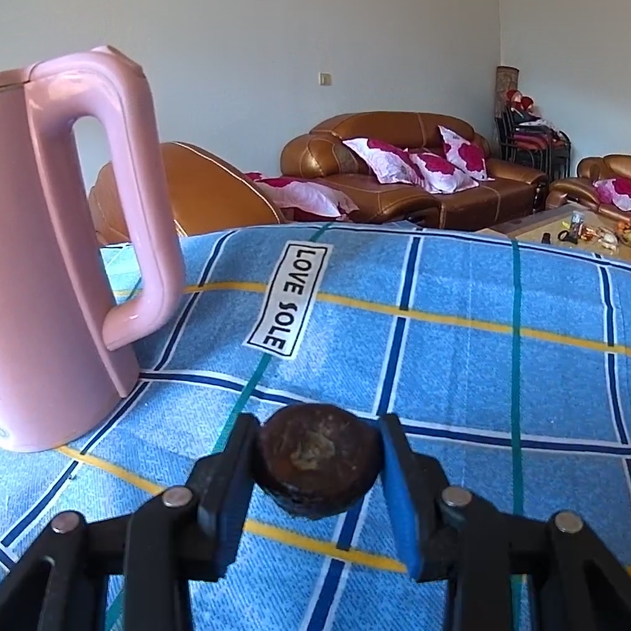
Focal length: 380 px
Operator: If the items were listed from top to bottom as they appear in the image, would the small dark brown wrinkled fruit at <319, 457> come after the tall pink kettle at <31, 330>?
Robot: Yes.
Operator: Is it false that the small dark brown wrinkled fruit at <319, 457> is closer to the camera than the tall pink kettle at <31, 330>?
Robot: No.
Operator: If a function returns true when its first argument is nearer the camera, does `check(the tall pink kettle at <31, 330>, the small dark brown wrinkled fruit at <319, 457>)` return true?
Robot: No.
Operator: If I stand where the camera is, which way do I move my hand to go from the small dark brown wrinkled fruit at <319, 457> to the tall pink kettle at <31, 330>, left or right?
Robot: Left.
Operator: Using screen coordinates where y increases downward, is the dy needed to move a cursor from the tall pink kettle at <31, 330> to the small dark brown wrinkled fruit at <319, 457> positive or negative?
Robot: Positive.
Operator: Which piece, right or left, would the small dark brown wrinkled fruit at <319, 457> land in if the picture were sliced top to bottom at a point between the small dark brown wrinkled fruit at <319, 457> and the tall pink kettle at <31, 330>?
Robot: Right.
